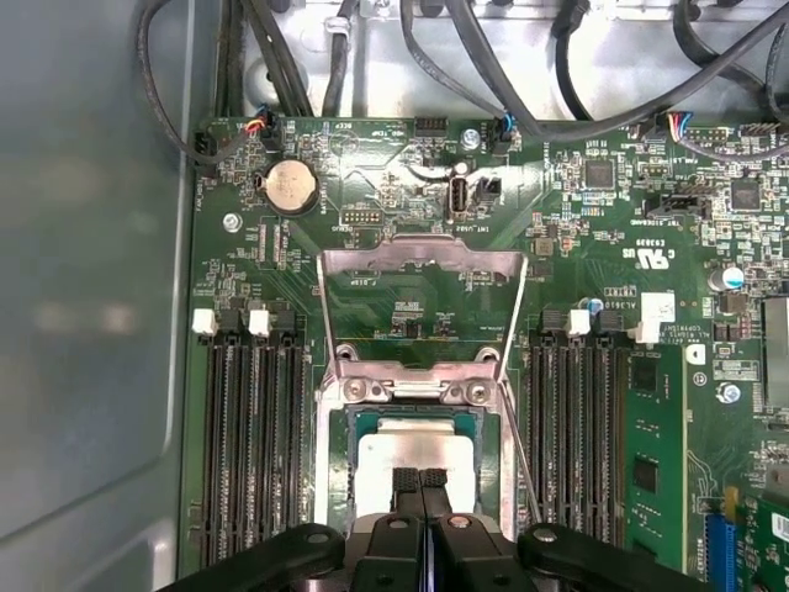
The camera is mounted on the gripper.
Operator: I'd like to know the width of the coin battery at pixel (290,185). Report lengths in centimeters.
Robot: About 2.4 centimeters across.
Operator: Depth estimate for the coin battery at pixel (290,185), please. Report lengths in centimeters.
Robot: Around 19.0 centimeters.
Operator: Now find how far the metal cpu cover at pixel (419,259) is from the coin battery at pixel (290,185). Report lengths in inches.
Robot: About 2.3 inches, straight-line.
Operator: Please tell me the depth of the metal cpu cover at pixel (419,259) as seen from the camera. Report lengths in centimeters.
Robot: I'd say 19.1 centimeters.
